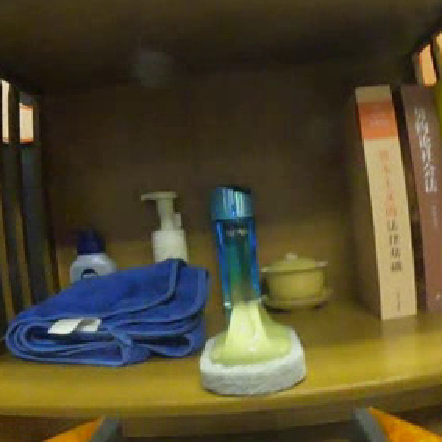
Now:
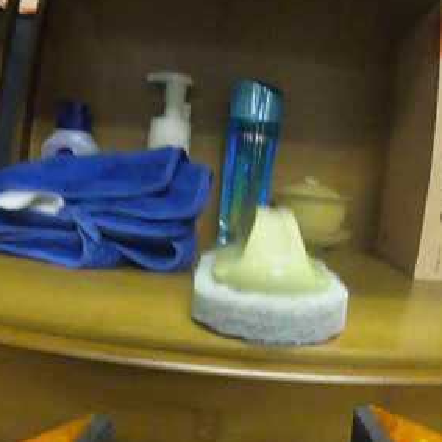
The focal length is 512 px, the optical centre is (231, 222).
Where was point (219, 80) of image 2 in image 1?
[197, 189]
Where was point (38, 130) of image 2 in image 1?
[62, 255]
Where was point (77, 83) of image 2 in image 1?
[83, 211]
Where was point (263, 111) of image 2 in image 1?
[238, 211]
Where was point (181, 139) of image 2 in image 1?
[179, 246]
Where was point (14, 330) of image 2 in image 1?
[91, 414]
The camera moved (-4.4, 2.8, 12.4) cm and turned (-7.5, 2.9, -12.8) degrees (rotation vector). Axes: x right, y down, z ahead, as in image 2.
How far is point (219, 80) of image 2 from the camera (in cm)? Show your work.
In image 1: (197, 189)
Lens distortion: too large to triangulate
Estimated depth ≈ 57.7 cm
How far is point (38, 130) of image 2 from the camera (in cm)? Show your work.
In image 1: (62, 255)
Lens distortion: too large to triangulate
Estimated depth ≈ 57.9 cm
